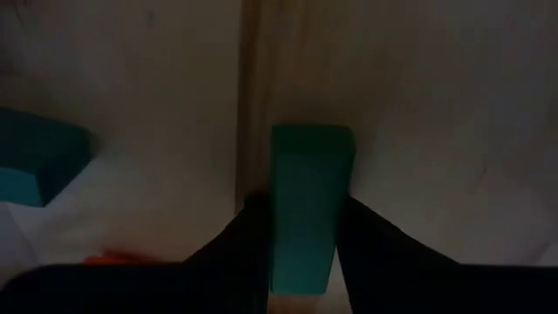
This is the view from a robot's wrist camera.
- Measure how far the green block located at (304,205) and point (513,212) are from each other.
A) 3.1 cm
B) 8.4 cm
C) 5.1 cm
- B) 8.4 cm
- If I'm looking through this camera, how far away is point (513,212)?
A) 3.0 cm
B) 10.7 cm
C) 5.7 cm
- B) 10.7 cm
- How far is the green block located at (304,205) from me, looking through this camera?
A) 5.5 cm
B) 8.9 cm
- B) 8.9 cm
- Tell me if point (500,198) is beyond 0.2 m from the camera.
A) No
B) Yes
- A) No
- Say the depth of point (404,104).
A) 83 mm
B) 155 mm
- A) 83 mm
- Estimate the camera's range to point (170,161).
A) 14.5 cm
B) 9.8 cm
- B) 9.8 cm
